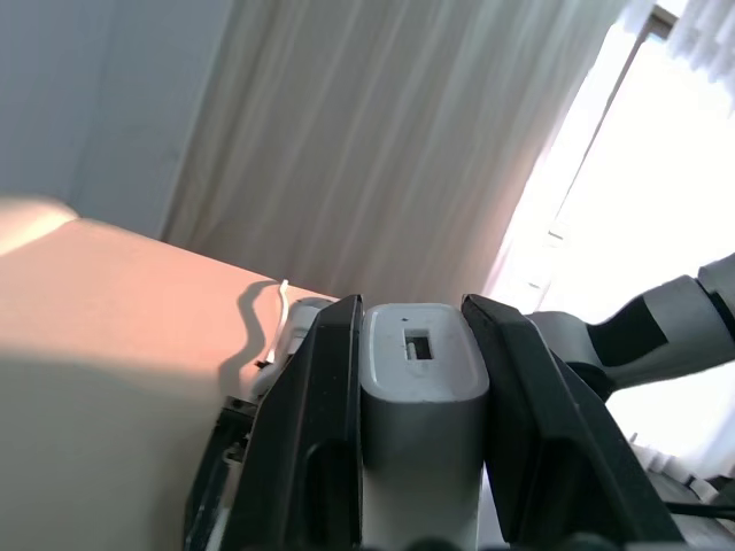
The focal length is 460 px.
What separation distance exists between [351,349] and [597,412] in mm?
37

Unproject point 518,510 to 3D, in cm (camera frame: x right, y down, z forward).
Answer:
(2.1, 3.3, 6.4)

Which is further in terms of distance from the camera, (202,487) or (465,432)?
(202,487)

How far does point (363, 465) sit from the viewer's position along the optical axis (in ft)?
0.245

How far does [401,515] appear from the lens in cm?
8.0

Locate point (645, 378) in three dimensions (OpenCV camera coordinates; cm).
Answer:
(19.8, 7.1, 32.1)

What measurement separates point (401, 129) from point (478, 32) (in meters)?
0.343

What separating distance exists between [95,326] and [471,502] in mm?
409

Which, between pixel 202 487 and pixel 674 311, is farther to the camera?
pixel 674 311

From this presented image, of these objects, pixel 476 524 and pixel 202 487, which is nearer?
pixel 476 524

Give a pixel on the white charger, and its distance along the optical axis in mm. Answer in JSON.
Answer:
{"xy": [418, 397], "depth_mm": 70}

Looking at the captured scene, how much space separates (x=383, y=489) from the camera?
0.253 ft

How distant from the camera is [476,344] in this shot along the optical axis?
0.081m

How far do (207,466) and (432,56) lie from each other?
51.97 inches

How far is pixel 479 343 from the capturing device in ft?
0.268

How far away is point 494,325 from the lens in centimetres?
7.8

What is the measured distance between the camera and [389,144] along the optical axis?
1.339 m

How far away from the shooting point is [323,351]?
7.3 centimetres
